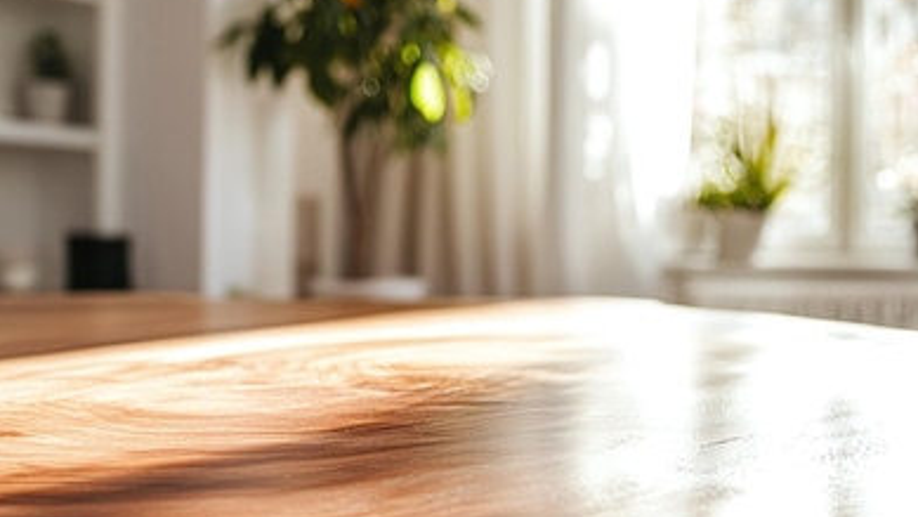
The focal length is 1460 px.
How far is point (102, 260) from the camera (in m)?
3.893
